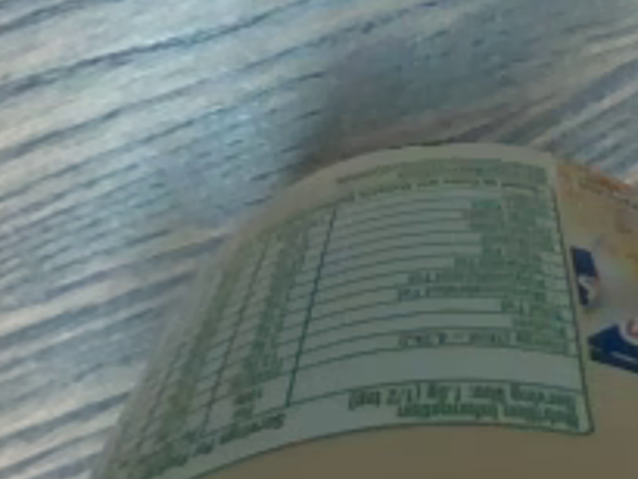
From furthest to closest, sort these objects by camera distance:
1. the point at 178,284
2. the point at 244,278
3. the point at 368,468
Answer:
the point at 178,284 → the point at 244,278 → the point at 368,468

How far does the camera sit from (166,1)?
0.553 feet

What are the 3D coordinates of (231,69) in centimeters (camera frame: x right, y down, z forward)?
(-1.4, -2.8, 17.0)

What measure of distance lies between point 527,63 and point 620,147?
22 mm

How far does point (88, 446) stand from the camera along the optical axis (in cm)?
18.1

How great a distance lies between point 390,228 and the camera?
9.0 centimetres

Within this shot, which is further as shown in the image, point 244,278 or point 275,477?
point 244,278

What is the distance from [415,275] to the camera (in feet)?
0.27

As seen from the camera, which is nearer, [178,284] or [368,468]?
[368,468]

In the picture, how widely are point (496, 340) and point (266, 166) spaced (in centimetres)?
10.4

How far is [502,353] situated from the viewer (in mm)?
70

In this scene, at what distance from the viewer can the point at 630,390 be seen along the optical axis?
68 mm

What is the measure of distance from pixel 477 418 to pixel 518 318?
1.3 centimetres

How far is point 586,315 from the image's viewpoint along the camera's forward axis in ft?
0.25

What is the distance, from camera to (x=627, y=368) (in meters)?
0.07

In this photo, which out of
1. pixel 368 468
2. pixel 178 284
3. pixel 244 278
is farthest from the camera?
pixel 178 284

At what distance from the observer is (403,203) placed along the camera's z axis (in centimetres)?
9.4

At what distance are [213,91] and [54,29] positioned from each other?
0.03m

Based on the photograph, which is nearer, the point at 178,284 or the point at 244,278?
the point at 244,278

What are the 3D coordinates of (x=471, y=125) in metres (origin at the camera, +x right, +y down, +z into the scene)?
(0.026, -0.019, 0.170)

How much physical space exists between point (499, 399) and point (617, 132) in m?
0.11

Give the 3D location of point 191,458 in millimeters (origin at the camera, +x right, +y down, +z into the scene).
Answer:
(-8, 15, 71)
